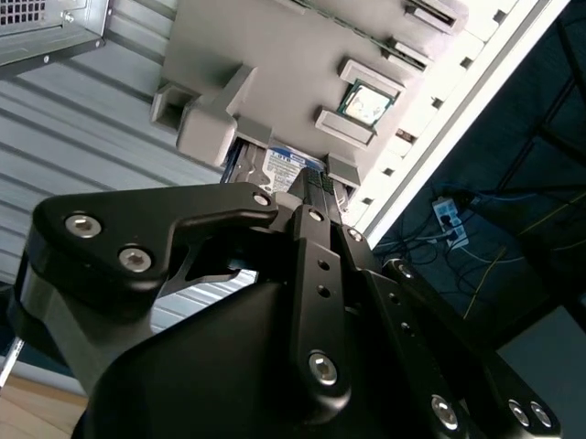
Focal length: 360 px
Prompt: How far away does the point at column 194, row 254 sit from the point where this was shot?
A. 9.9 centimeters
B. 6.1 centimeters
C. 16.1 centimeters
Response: A.

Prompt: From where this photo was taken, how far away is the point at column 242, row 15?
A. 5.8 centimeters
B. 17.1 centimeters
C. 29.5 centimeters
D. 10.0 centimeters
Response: C.

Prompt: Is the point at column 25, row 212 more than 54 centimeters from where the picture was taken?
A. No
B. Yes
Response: A.

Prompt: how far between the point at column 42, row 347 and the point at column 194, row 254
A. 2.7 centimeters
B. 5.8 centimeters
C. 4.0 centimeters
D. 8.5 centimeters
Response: C.

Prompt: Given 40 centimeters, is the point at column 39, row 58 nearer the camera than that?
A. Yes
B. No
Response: A.

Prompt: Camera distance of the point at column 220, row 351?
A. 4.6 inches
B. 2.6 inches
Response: B.

